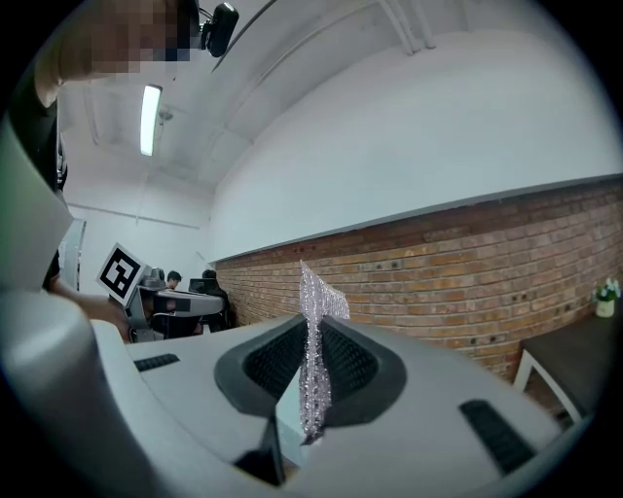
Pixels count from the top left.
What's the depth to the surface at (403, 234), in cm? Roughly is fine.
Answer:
69 cm
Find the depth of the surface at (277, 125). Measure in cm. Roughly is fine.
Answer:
147 cm
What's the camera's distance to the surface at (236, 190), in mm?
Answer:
1932 mm
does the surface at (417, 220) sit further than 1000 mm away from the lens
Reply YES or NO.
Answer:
NO
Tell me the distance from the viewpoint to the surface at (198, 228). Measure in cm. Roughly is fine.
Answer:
255 cm
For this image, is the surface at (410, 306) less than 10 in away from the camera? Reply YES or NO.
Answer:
NO
